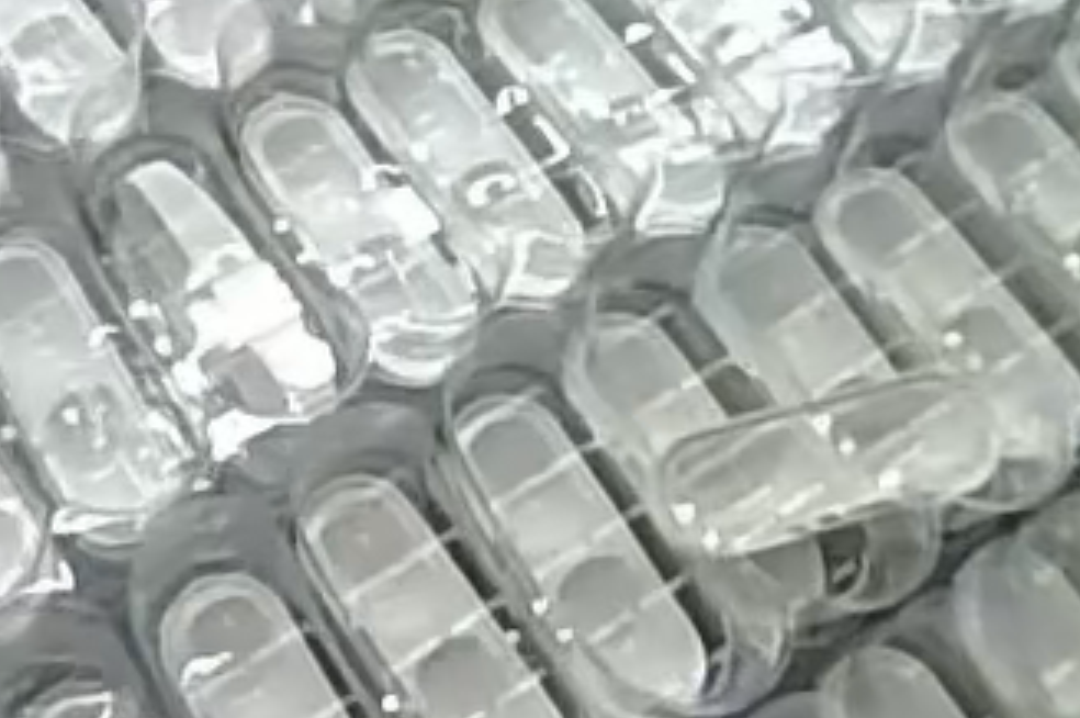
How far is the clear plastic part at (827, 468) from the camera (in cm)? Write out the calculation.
Edge pixels: (658, 507), (994, 422)
Real size ≈ 6.3 cm
Size in pixels = sqrt((994 - 658)^2 + (507 - 422)^2) = 347 px
Focal length ≈ 1870 px
Depth = focal length * real size / size in pixels = 1870 * 6.3 / 347 = 34.0 cm
